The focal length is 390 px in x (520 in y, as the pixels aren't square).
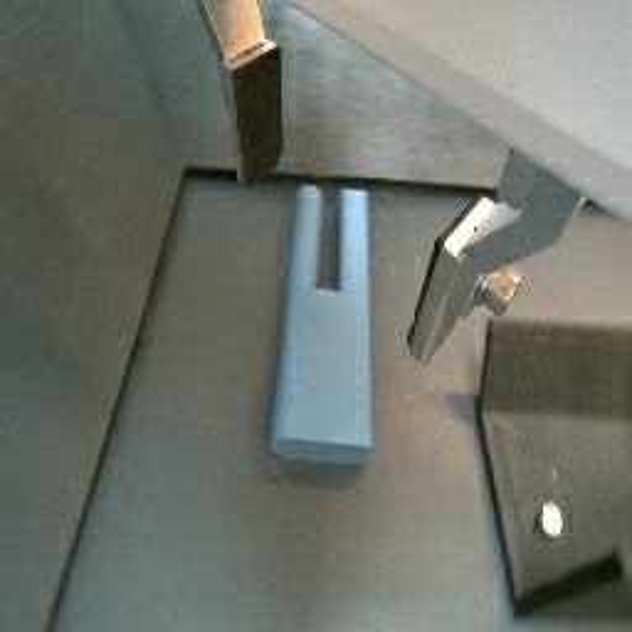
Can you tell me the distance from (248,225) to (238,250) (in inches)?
0.79

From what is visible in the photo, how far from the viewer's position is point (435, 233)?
29.3cm

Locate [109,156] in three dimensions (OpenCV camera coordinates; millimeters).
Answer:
(-129, -79, 249)

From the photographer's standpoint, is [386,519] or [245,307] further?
[245,307]

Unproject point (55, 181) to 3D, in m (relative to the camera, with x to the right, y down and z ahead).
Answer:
(-0.142, -0.058, 0.215)

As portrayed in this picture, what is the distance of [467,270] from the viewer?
10.4 centimetres

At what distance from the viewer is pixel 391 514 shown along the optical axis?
0.197 m

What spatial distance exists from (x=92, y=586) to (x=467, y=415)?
0.204 metres

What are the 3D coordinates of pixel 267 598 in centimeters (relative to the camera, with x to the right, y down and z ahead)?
(-1.9, 9.7, 17.7)

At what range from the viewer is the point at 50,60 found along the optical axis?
23.1 centimetres

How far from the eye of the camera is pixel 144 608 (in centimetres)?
17.4

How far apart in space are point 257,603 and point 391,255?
18.8cm

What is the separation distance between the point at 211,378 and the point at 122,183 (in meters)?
0.116

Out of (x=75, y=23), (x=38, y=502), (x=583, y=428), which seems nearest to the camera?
(x=38, y=502)

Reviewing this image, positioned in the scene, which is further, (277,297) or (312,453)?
(277,297)

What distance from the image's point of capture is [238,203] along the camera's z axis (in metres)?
0.300

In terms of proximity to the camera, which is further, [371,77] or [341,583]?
[371,77]

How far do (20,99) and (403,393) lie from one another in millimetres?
249

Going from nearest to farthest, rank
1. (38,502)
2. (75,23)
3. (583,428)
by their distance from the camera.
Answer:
(38,502) → (583,428) → (75,23)

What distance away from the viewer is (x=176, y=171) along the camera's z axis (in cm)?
29.7

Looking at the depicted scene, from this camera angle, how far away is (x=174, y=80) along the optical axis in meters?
0.298

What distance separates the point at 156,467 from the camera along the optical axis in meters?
0.204

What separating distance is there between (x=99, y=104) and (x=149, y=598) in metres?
0.226
